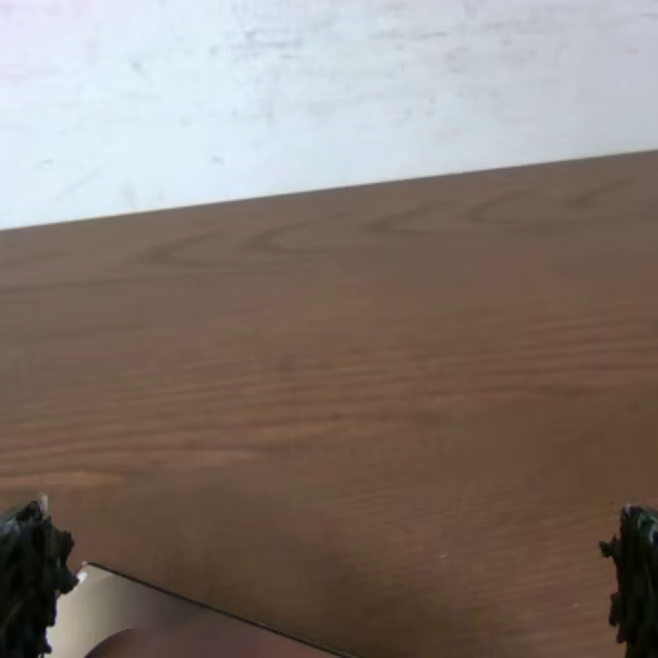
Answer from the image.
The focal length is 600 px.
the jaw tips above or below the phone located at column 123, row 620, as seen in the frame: above
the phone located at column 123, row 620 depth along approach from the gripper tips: 9 centimeters
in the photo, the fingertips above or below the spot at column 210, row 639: above
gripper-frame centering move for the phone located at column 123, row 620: left by 9 centimeters / down by 14 centimeters
